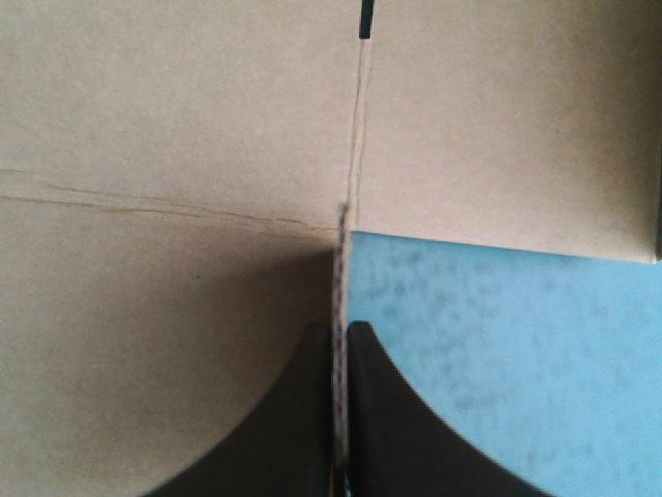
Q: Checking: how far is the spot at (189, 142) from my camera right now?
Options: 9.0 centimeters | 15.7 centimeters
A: 15.7 centimeters
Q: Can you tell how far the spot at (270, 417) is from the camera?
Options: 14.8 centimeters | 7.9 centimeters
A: 7.9 centimeters
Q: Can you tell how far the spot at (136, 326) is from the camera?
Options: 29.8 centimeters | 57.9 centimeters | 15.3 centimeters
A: 15.3 centimeters
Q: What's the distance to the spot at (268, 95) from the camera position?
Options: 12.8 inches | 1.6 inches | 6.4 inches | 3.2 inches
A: 6.4 inches
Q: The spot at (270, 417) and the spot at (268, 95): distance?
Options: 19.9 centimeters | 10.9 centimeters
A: 10.9 centimeters
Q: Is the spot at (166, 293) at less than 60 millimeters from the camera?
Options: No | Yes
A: No
